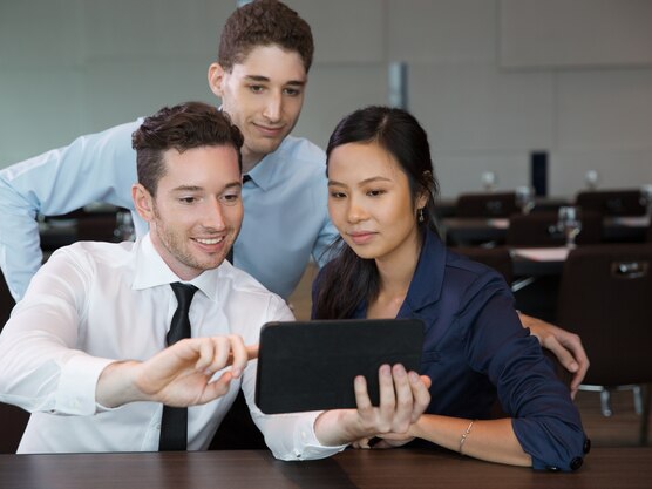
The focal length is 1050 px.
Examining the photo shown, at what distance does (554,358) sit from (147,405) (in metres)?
0.83

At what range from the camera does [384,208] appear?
217 cm

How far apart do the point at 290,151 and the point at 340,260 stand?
1.84 feet

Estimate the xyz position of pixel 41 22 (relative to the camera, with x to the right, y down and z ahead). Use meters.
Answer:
(-2.41, -1.88, 8.90)

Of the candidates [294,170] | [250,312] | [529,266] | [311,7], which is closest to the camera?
[250,312]

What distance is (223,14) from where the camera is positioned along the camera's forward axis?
29.4 feet

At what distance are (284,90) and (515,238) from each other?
2.53 m

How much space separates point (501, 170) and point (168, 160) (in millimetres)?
7511

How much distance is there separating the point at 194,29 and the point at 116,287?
282 inches

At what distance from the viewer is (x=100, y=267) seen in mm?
2132

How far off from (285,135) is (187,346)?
45.1 inches

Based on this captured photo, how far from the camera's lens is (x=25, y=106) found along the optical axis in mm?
8987

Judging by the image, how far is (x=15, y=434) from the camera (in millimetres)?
2233

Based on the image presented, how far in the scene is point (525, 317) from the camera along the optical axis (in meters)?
2.37

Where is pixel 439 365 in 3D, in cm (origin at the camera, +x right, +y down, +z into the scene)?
(23, 24, 214)

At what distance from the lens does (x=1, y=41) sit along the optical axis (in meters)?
8.92

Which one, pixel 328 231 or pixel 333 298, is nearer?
pixel 333 298

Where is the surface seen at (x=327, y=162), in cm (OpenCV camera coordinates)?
(0, -18, 226)

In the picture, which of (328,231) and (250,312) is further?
(328,231)

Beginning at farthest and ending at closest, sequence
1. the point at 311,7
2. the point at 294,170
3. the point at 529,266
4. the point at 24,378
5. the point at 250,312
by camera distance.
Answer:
the point at 311,7, the point at 529,266, the point at 294,170, the point at 250,312, the point at 24,378

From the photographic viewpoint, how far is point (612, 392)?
531 cm

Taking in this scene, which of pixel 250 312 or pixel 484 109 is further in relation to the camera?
pixel 484 109

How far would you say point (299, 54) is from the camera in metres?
2.55
